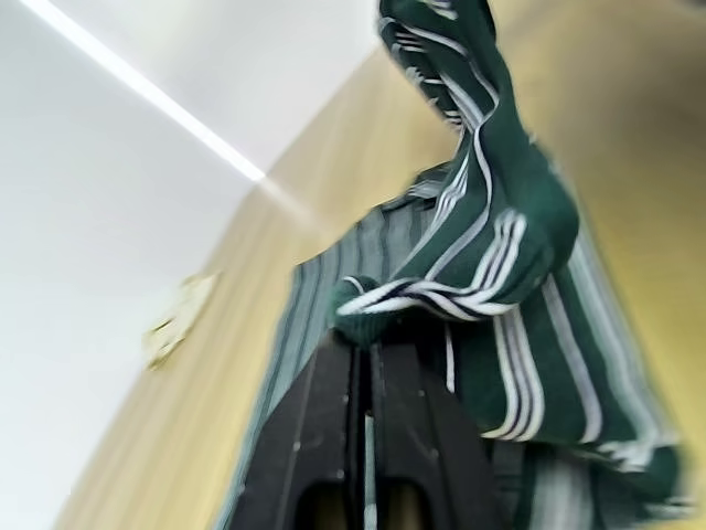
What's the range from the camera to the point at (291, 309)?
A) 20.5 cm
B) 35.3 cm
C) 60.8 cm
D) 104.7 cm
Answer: B
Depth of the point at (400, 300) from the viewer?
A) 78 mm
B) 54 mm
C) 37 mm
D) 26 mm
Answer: A
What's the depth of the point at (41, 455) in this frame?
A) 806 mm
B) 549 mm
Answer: B
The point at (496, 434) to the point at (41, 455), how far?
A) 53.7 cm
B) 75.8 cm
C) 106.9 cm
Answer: B
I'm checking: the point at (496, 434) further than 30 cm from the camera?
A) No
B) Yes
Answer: A
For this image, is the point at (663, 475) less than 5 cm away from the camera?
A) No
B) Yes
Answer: A
